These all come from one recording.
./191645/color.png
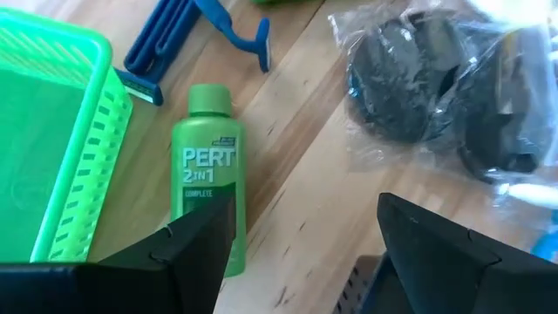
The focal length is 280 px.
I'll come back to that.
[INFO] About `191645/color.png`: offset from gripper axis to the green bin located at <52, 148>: left: 138 mm, up: 8 mm
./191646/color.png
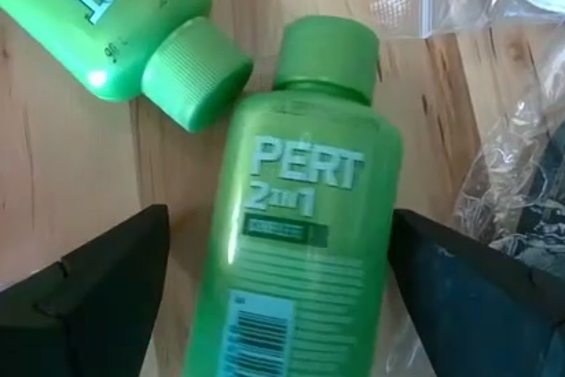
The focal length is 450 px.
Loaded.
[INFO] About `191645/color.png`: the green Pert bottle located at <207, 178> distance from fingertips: 57 mm
